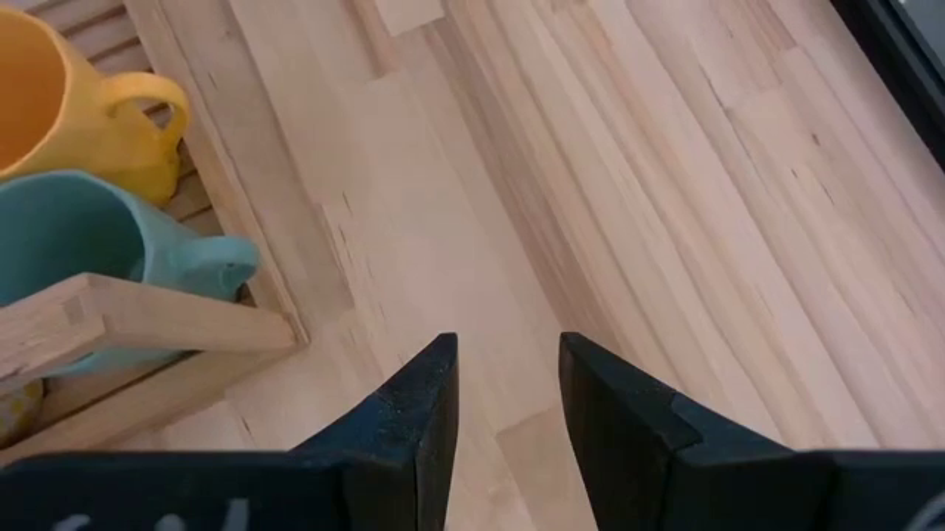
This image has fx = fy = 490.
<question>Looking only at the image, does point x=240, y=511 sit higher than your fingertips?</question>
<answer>nope</answer>
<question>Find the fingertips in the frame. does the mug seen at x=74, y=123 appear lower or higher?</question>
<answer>higher</answer>
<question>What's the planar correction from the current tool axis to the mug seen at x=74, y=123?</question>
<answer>left 19.1 cm / up 4.1 cm</answer>
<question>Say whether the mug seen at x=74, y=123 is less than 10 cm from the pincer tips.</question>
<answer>nope</answer>
